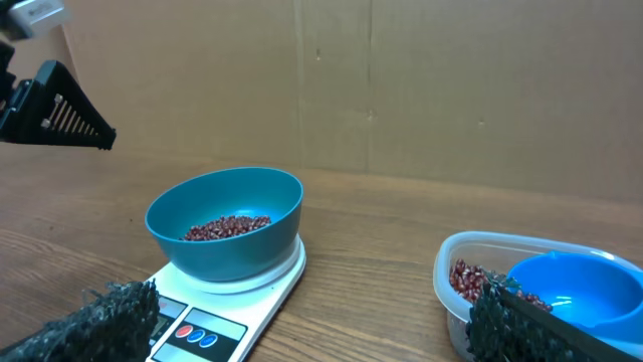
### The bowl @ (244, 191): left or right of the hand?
Looks like left.

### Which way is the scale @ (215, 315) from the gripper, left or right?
It's left for the scale @ (215, 315).

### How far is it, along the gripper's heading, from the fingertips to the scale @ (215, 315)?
That'd be 0.157 m.

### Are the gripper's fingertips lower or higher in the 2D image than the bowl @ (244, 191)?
The gripper's fingertips are lower in the 2D image.

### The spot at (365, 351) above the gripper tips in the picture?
No.

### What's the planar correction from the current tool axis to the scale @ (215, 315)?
It's 0.100 m to the left and 0.177 m down.

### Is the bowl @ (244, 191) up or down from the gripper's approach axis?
For pointing at the bowl @ (244, 191), the required vertical shift in the tool frame is down.

